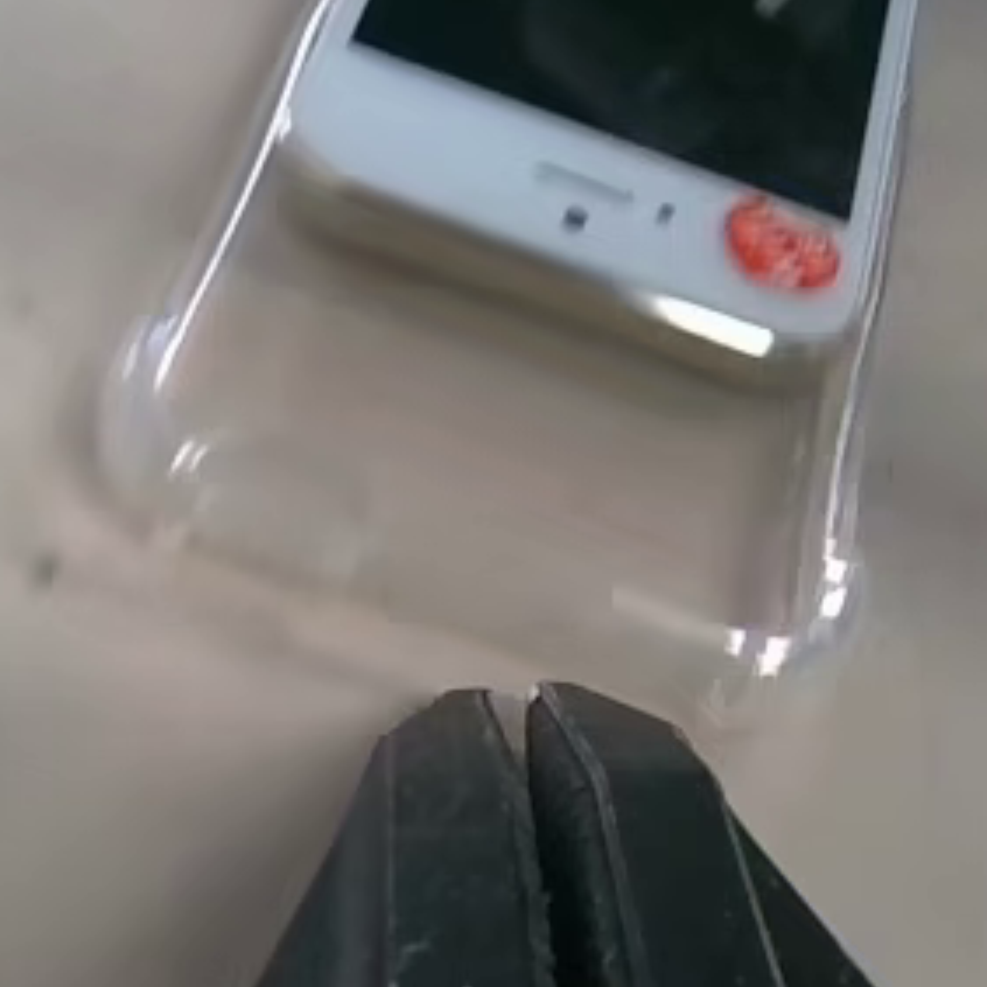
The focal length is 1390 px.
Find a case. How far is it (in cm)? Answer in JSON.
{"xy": [355, 414], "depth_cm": 11.3}
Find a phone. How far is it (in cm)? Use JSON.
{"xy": [610, 64], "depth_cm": 12.7}
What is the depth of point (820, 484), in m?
0.120
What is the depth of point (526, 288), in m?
0.118
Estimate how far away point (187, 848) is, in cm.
9.5
